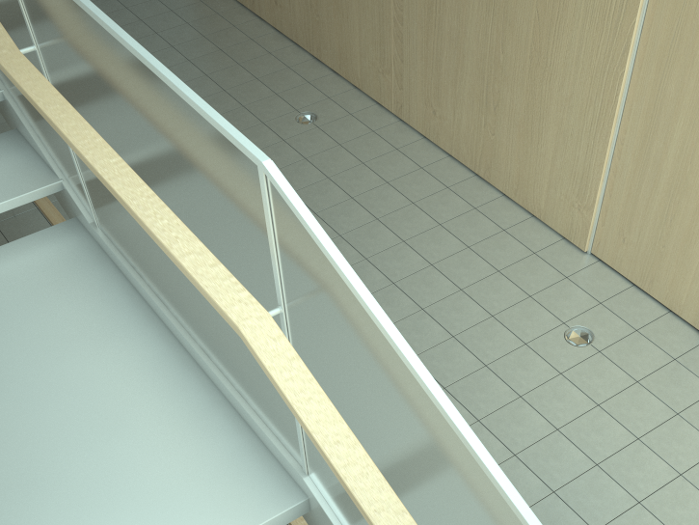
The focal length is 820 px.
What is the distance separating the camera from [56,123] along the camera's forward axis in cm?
254

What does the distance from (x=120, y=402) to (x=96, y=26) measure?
1097mm

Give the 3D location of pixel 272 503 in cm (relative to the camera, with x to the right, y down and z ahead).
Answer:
(-24, 70, 240)

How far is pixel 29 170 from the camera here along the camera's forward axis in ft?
11.9

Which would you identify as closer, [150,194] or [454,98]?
[150,194]

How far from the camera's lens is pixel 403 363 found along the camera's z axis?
158 cm

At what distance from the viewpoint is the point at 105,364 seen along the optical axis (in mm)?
2914

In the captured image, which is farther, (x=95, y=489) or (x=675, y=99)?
(x=675, y=99)

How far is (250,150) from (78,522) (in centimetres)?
128

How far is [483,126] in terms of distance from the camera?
21.0 feet

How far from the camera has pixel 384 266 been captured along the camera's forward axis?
19.2 feet

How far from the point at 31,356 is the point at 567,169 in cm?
391

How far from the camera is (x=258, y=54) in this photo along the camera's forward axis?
8.29m

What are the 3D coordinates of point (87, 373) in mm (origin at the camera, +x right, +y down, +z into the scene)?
(-905, 376, 2879)

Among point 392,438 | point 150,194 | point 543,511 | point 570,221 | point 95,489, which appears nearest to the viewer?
point 392,438

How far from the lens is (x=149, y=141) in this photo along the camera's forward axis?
2.39 m

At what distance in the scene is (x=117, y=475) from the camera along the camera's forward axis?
8.25 feet

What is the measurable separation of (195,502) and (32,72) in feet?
4.49

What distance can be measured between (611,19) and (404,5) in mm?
2016

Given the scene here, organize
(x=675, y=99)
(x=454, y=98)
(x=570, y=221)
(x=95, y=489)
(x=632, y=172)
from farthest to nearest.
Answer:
(x=454, y=98)
(x=570, y=221)
(x=632, y=172)
(x=675, y=99)
(x=95, y=489)

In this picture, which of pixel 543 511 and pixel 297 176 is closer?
pixel 543 511

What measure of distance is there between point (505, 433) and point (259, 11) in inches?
217

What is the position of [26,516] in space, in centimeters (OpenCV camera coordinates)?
(-98, 74, 240)
